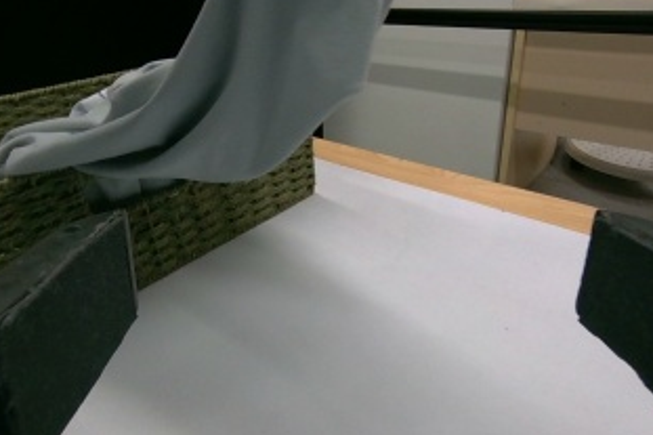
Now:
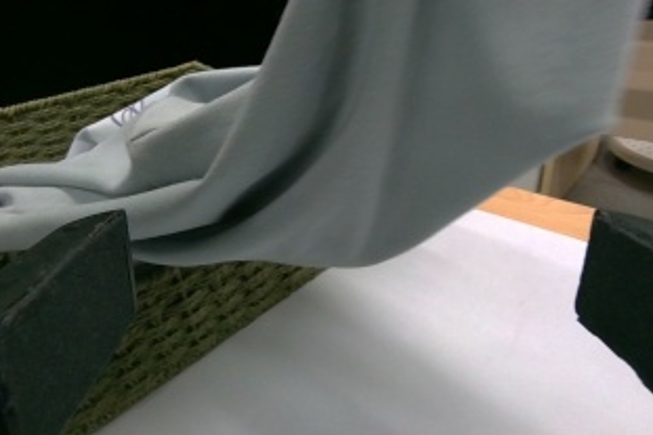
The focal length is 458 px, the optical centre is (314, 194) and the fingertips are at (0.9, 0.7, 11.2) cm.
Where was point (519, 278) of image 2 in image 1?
[409, 224]
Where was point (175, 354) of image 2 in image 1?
[144, 270]
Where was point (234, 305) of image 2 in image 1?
[189, 238]
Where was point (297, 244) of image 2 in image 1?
[212, 158]
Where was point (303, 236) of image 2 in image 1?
[213, 151]
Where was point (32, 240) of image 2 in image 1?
[48, 165]
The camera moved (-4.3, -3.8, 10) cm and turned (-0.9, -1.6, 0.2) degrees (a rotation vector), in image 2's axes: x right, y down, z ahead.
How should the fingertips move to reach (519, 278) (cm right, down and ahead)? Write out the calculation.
Same point in image 1: (409, 224)
Lens distortion: small
Without the rotation = (409, 224) rotated by (0.9, 1.6, -0.2) degrees = (422, 217)
Disparity in x = 422 - 519 = -97 px
Pixels from centre = 422 - 314 = 108 px
Depth = (focal length * move right - pixels from centre * move ahead) / disparity = (458 * (-4.3) - 108 * 10) / (-97) = (-1969.4 - 1080) / (-97) = -3049.4 / (-97) = 31.4 cm
Right of the camera ~ 14.2 cm
Down from the camera ~ 5.8 cm
From the fingertips = (right, down, depth) - fingertips = (14.2, 5.8, 31.4) - (0.9, 0.7, 11.2) = (13.3, 5.1, 20.2) cm
Would the fingertips close on that exact spot? no
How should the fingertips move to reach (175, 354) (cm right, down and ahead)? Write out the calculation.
Same point in image 1: (144, 270)
Lens distortion: small
Without the rotation = (144, 270) rotated by (0.9, 1.6, -0.2) degrees = (159, 262)
Disparity in y = 262 - 354 = -92 px
Pixels from centre = 262 - 194 = 68 px
Depth = (focal length * move down - pixels from centre * move ahead) / disparity = (458 * (-3.8) - 68 * 10) / (-92) = (-1740.4 - 680) / (-92) = -2420.4 / (-92) = 26.3 cm
Right of the camera = (x - centre x) * depth / focal length = (175 - 314) * 26.3 / 458 = -8.0 cm
Down from the camera = (y - centre y) * depth / focal length = (354 - 194) * 26.3 / 458 = 9.2 cm
From the fingertips = (right, down, depth) - fingertips = (-8.0, 9.2, 26.3) - (0.9, 0.7, 11.2) = (-8.9, 8.5, 15.1) cm
Would the fingertips close on that exact spot? no
